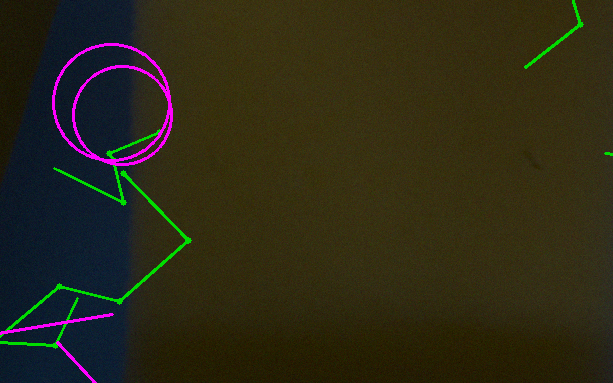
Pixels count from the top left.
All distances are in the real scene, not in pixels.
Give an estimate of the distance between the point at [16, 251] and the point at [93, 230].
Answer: 17 mm
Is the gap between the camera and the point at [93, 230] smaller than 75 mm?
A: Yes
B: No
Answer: B
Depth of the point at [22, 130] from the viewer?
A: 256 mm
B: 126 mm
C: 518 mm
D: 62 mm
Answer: B
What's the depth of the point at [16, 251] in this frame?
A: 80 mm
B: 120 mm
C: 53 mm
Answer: B
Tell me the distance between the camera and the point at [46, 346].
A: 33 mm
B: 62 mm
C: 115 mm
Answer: C
